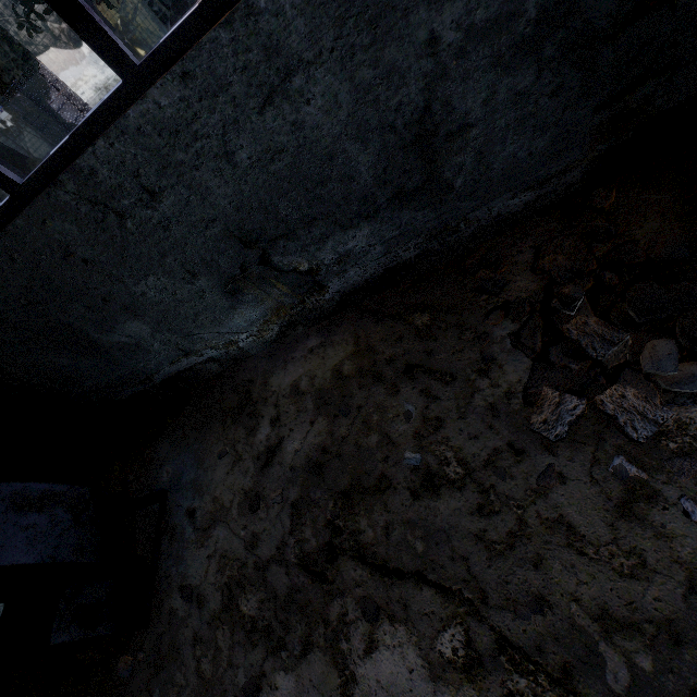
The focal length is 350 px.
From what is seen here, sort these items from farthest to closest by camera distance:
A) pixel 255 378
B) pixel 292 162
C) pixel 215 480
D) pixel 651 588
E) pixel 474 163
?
1. pixel 255 378
2. pixel 215 480
3. pixel 474 163
4. pixel 292 162
5. pixel 651 588

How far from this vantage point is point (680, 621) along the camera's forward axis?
1.88m

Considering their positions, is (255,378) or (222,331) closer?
(222,331)

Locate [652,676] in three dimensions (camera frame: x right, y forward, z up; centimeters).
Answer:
(161, 184, -174)

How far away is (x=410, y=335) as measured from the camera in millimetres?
3547

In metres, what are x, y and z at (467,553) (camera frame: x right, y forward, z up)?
(0.85, 2.49, -1.47)

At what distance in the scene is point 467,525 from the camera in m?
2.57

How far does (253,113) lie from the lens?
2352 millimetres

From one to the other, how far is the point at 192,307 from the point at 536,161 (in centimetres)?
356

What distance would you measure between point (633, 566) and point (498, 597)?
814 mm

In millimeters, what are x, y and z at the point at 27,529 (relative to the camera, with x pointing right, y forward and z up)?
(-2741, 2979, -1550)

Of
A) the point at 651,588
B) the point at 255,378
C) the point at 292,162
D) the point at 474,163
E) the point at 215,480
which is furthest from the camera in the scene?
the point at 255,378

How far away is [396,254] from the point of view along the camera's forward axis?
3.55 m

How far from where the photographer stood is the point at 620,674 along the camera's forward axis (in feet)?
6.23

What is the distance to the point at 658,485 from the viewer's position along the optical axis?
7.06ft

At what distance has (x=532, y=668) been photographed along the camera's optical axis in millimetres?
2080

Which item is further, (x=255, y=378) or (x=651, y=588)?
(x=255, y=378)

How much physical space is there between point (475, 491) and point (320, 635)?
65.6 inches

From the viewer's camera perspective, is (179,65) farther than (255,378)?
No

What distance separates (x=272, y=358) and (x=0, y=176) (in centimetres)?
282

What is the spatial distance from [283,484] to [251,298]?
197 centimetres

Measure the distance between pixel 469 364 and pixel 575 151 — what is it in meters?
1.96

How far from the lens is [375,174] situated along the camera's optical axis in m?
2.82
